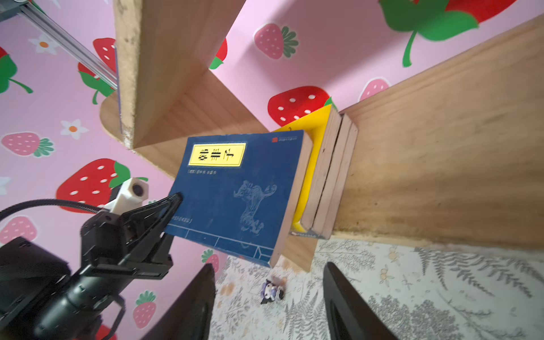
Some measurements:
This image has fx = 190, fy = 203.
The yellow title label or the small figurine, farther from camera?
The small figurine

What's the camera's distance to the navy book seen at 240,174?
8.5 in

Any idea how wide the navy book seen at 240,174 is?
5.0 in

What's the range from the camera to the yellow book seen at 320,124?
8.7 in

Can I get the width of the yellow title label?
1.2 in

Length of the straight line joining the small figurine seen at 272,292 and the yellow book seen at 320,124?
15.2 in

